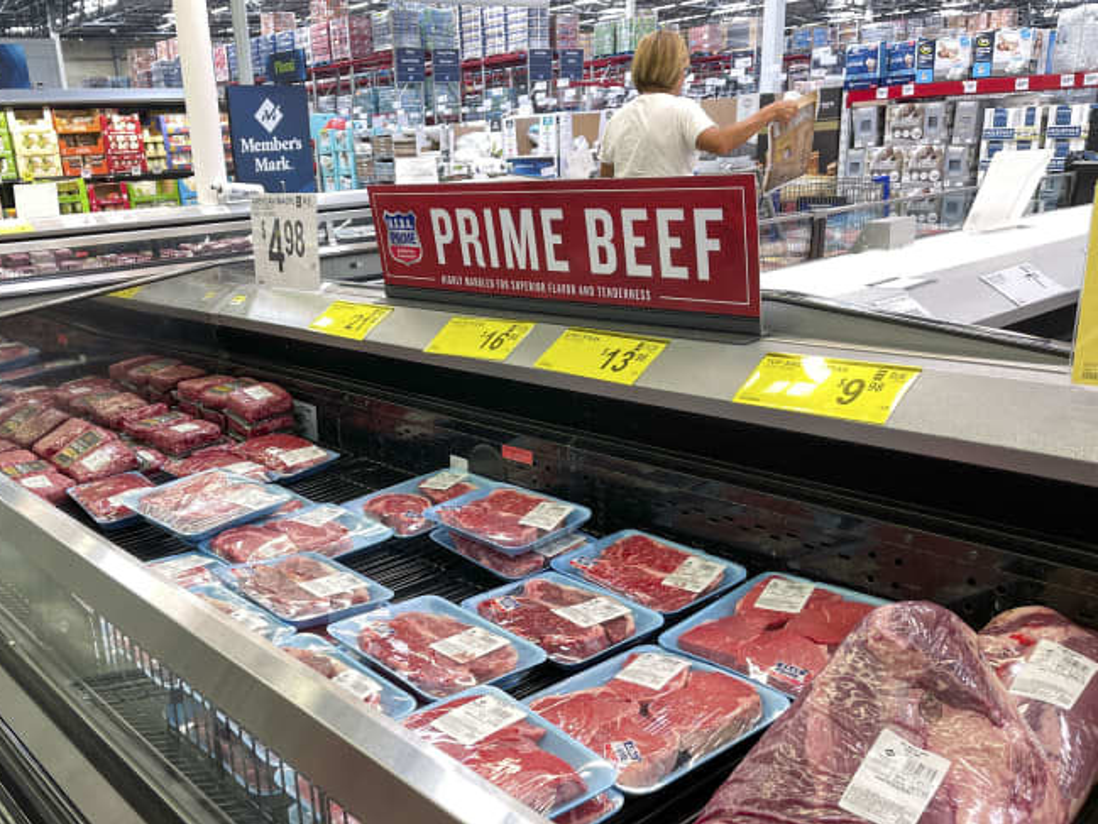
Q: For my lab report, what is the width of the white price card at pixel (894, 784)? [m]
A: 0.08 m
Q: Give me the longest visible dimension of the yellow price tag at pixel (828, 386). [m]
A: 0.17 m
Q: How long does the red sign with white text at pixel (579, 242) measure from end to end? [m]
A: 0.46 m
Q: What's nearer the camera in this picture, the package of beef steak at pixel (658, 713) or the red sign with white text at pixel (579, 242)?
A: the package of beef steak
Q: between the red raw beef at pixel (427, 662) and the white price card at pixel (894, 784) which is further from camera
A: the red raw beef
